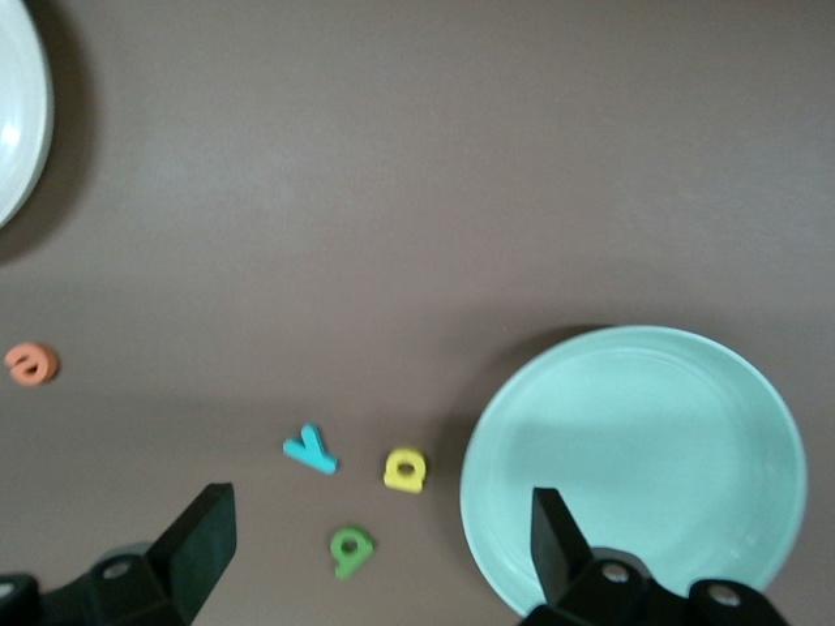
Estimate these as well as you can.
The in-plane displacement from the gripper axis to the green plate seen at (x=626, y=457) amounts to 14.0 cm right and 4.5 cm down.
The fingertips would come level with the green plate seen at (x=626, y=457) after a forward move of 14.2 cm.
